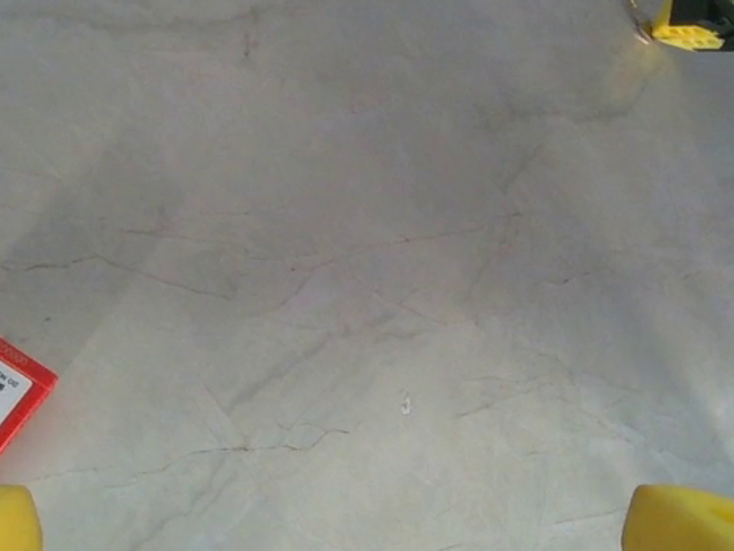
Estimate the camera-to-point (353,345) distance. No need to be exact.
306 mm
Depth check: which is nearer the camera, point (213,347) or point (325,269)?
point (213,347)
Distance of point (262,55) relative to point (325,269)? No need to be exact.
124 mm
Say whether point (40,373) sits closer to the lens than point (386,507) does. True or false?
true
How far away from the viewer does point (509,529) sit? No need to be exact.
322 mm
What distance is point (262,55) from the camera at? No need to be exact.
334 mm
